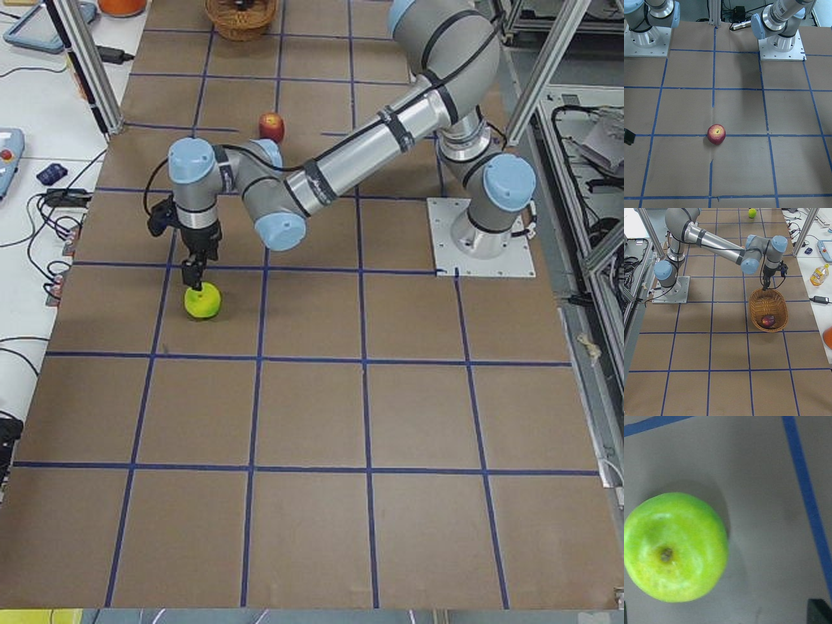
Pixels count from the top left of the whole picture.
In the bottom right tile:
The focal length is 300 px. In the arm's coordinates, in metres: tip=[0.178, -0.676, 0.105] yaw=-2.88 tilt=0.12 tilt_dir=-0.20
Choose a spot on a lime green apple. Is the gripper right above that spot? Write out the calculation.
Lime green apple: pixel (674, 547)
Where the gripper would land: (718, 573)
Error right in the image: about -0.032 m
Error up in the image: about 0.021 m
Image right, in the arm's axes = (cos(yaw), sin(yaw)) = (cos(-2.88), sin(-2.88)) = (-0.966, -0.259)
Image up, in the arm's axes = (-sin(yaw), cos(yaw)) = (0.259, -0.966)
Move = error right * image right + error up * image up = -0.032 * (-0.966, -0.259) + 0.021 * (0.259, -0.966) = (0.036, -0.012) m
New position = tip + move = (0.178, -0.676) + (0.036, -0.012) = (0.214, -0.688) m
Distance to move = sqrt(0.036^2 + (-0.012)^2) = 0.038 m
Lined up (within 0.02 m)? 0.038 >= 0.02, so no
